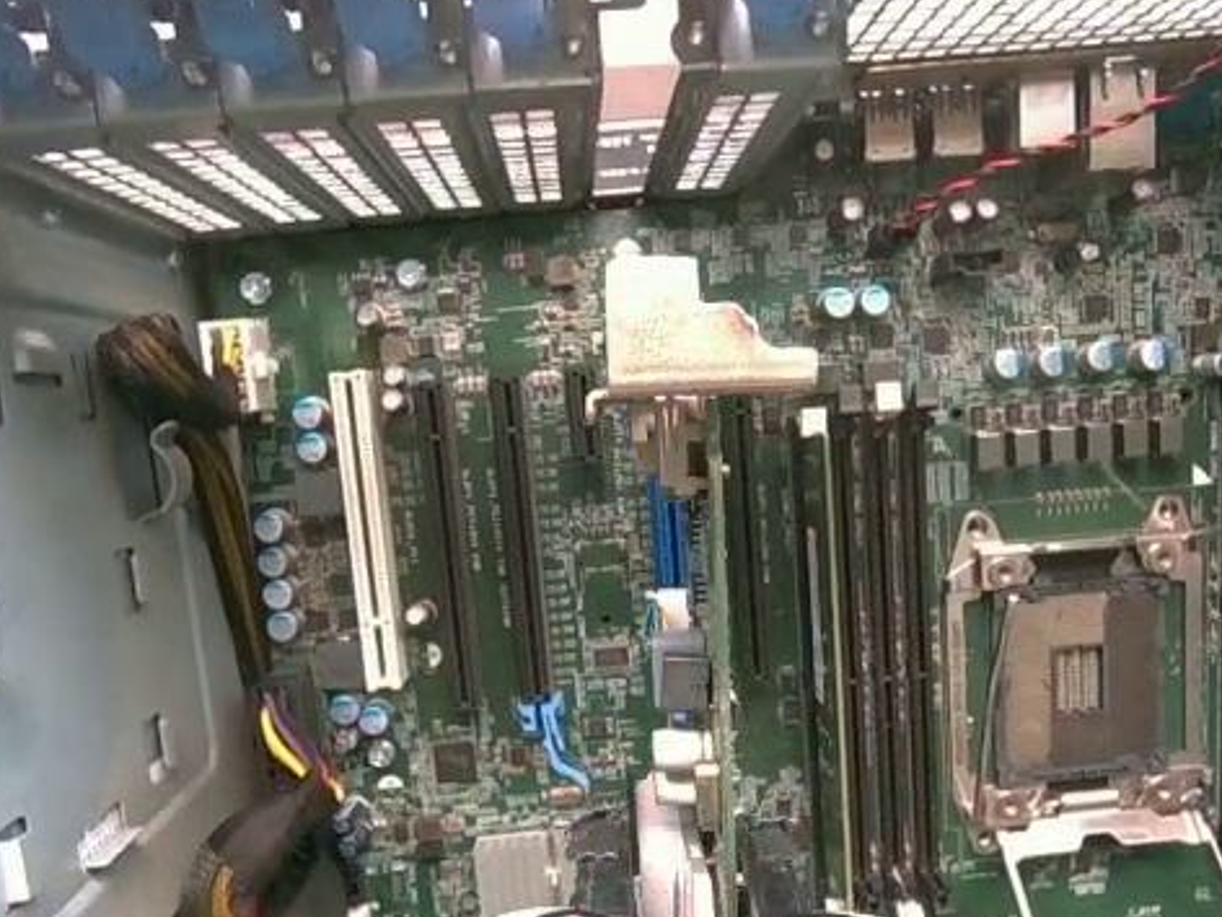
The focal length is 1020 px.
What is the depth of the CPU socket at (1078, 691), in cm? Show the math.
Actual size ≈ 7.9 cm
Opposite edges: (1066, 540), (1087, 803)
Size in the image = √((1087 - 1066)² + (803 - 540)²) = 264 px
Distance = focal length · actual size / size in the image = 1020 · 7.9 / 264 = 30.5 cm
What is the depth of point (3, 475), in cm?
17.9
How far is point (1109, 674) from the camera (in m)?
0.295
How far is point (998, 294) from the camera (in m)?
0.280
